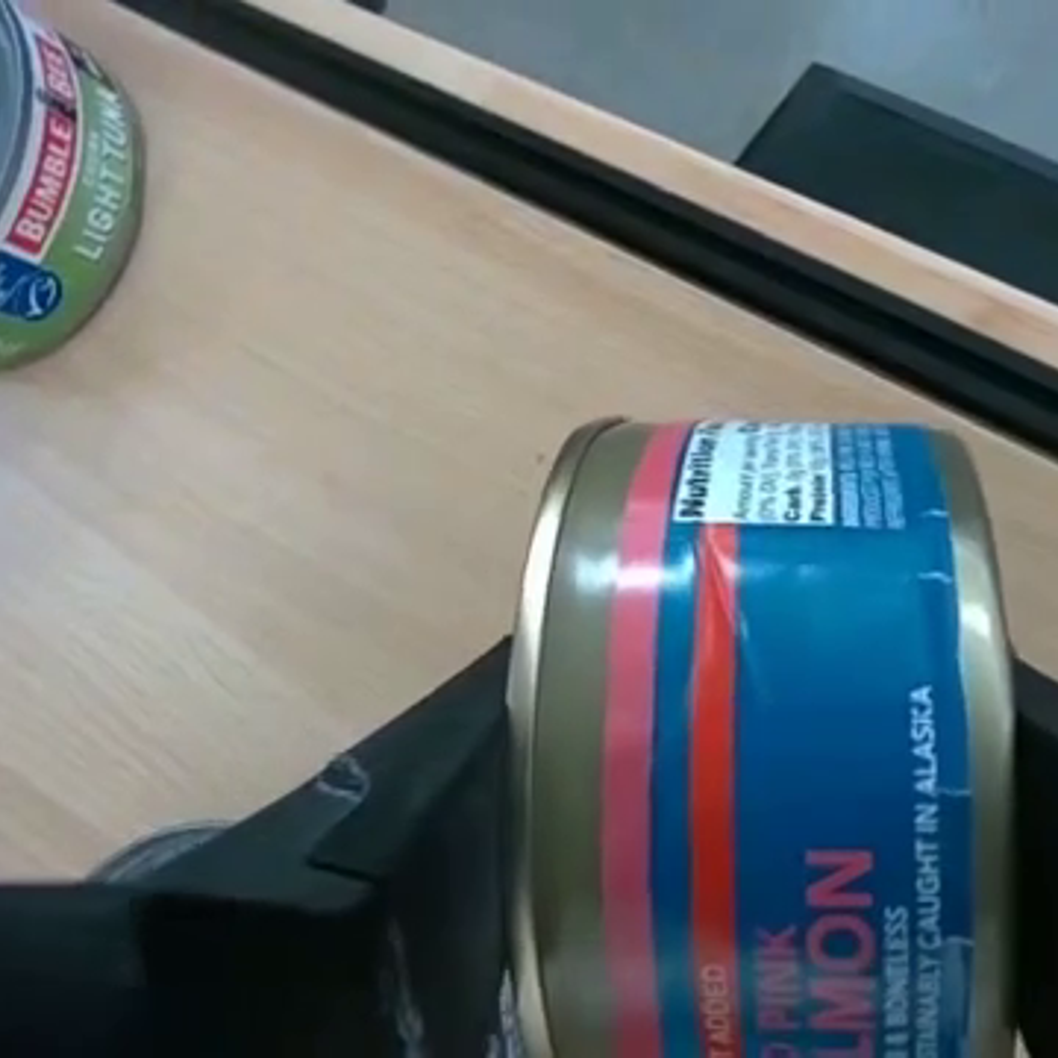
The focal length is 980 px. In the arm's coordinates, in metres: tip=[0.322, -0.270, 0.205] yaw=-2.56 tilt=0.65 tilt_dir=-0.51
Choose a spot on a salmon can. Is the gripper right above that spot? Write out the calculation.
Salmon can: at (759, 739)
Where the gripper would land: (772, 694)
Gap right in the image ≈ 0.005 m
Gap up in the image ≈ -0.006 m
Image right, in the arm's axes = (cos(yaw), sin(yaw)) = (cos(-2.56), sin(-2.56)) = (-0.836, -0.549)
Image up, in the arm's axes = (-sin(yaw), cos(yaw)) = (0.549, -0.836)
Move = gap right · image right + gap up · image up = 0.005 · (-0.836, -0.549) + (-0.006) · (0.549, -0.836) = (-0.007, 0.002) m
Goal = tip + move = (0.322, -0.270) + (-0.007, 0.002) = (0.315, -0.268) m
Length of the move = √((-0.007)² + 0.002²) = 0.007 m
Lined up (within 0.02 m)? 0.007 < 0.02, so yes
